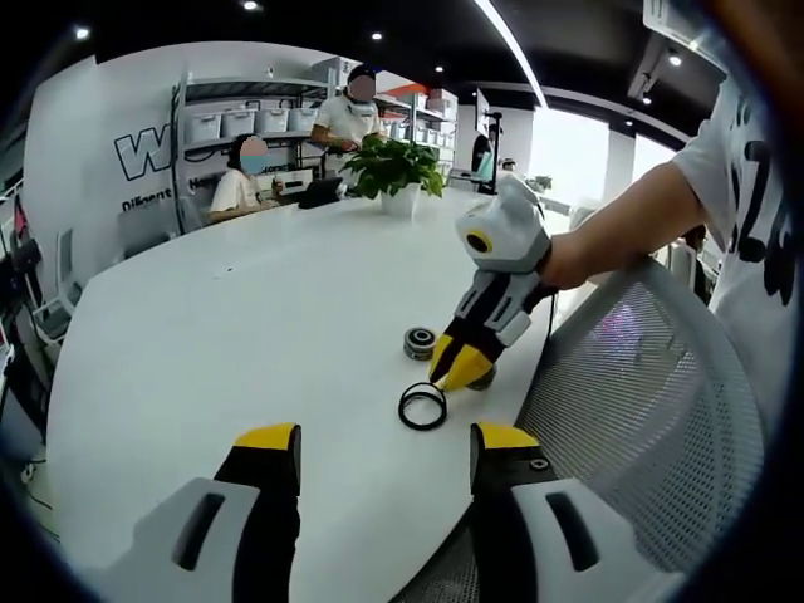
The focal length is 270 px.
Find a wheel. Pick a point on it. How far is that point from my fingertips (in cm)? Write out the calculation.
Where the fingertips would meet: at (406, 431), depth ≈ 11.6 cm
Wheel: at (421, 343), depth ≈ 30.6 cm
Ahead = object depth - fingertip depth = 30.6 - 11.6 = 19.0 cm
Right of the fingertips ≈ 2.3 cm
Down from the fingertips ≈ -1.5 cm
Straight-line distance = √(ahead² + right² + down²) = √(19.0² + 2.3² + (-1.5)²) = 19.2 cm
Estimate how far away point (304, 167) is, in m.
2.653
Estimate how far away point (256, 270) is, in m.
0.510
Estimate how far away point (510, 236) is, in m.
0.205
